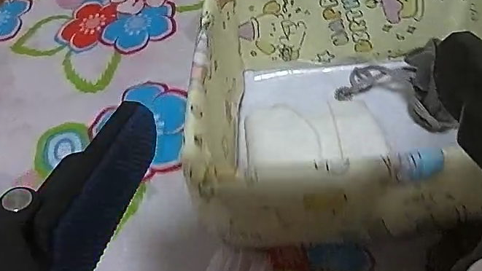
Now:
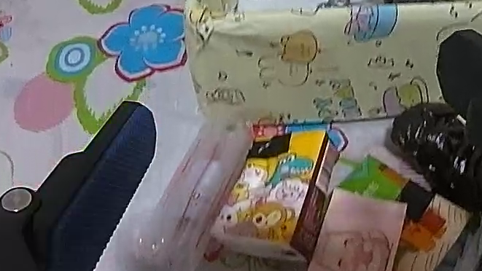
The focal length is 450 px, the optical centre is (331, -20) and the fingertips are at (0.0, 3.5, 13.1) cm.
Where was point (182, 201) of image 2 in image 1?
out of view
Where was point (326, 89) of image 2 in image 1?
[354, 225]
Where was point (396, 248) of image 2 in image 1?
out of view
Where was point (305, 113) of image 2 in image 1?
[329, 240]
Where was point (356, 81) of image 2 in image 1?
[388, 217]
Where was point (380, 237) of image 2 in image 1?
out of view
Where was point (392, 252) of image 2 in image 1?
out of view
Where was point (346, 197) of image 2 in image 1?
out of view
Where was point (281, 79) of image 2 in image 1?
[304, 222]
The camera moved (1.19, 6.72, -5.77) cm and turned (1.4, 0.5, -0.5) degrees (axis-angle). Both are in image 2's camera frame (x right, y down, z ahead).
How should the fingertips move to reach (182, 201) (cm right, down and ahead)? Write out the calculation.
In image 1: out of view, so can't triangulate
Depth by eye ≈ 21.2 cm
Right of the camera ≈ -8.1 cm
Down from the camera ≈ 11.9 cm
Offset = (right, down, depth) - fingertips = (-8.1, 11.9, 21.2) - (0.0, 3.5, 13.1) = (-8.1, 8.4, 8.1) cm
Between the fingers? no
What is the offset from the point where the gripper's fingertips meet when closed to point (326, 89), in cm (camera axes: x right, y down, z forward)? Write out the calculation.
In image 1: (354, 225)
Lens distortion: too large to triangulate
Depth by eye ≈ 26.4 cm
Right of the camera = (x - centre x) × depth / focal length = (326 - 331) × 26.4 / 450 = -0.3 cm
Down from the camera = (y - centre y) × depth / focal length = (89 - (-20)) × 26.4 / 450 = 6.4 cm
Offset = (right, down, depth) - fingertips = (-0.3, 6.4, 26.4) - (0.0, 3.5, 13.1) = (-0.3, 2.9, 13.3) cm
Between the fingers? no
